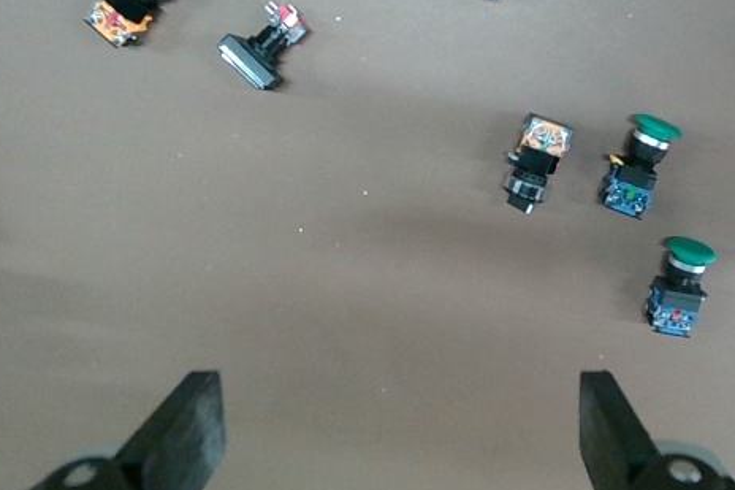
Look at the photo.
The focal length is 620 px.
Robot, how far are your fingertips from the green-capped buttons near column 651, row 164?
373 millimeters
